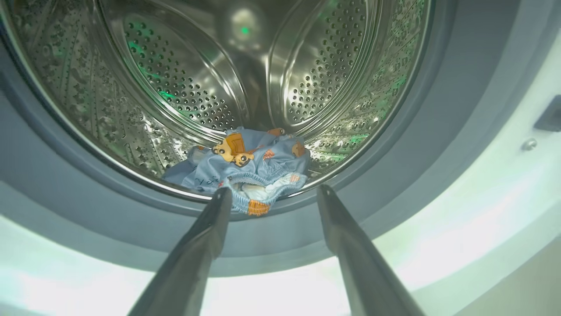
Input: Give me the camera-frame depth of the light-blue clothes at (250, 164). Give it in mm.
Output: Around 269 mm.
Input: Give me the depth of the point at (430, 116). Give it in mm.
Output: Around 131 mm.
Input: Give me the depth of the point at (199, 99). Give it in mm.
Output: Around 437 mm.
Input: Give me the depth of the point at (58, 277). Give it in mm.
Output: Around 166 mm.
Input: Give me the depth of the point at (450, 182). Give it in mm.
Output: Around 136 mm.
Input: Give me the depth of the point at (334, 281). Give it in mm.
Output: Around 207 mm.
